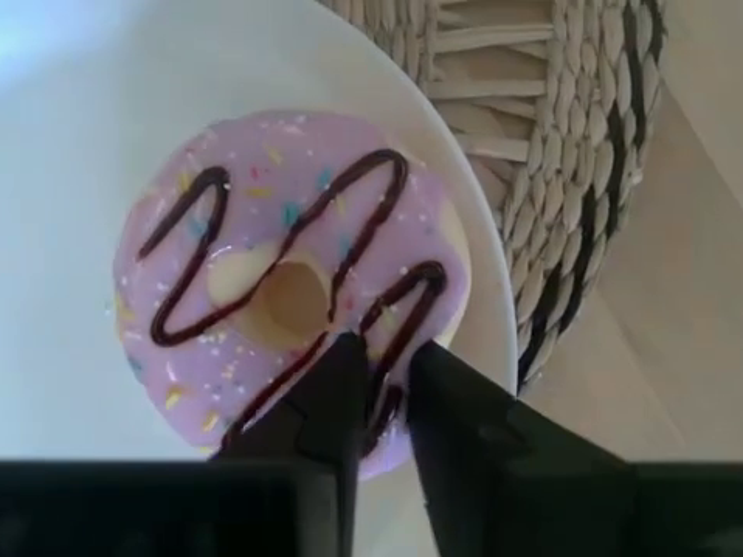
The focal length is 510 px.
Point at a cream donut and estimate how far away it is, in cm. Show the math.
Position in the image: (292, 245)
Endpoints: (117, 253), (460, 315)
Size in the image = √((460 − 117)² + (315 − 253)²) = 349 px
True size ≈ 7.4 cm
Depth = focal length × true size ÷ size in the image = 510 × 7.4 ÷ 349 = 10.8 cm
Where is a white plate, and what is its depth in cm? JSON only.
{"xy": [27, 101], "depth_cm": 13.8}
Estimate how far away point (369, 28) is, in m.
0.144
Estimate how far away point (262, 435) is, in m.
0.065
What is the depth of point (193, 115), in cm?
13.6
